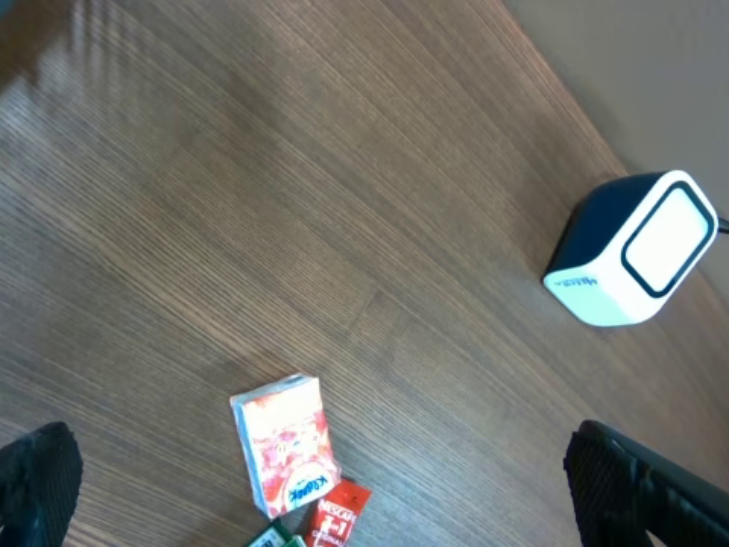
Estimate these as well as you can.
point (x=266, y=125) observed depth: 32.4 centimetres
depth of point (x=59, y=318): 25.6 centimetres
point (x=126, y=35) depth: 27.9 centimetres
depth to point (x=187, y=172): 29.5 centimetres
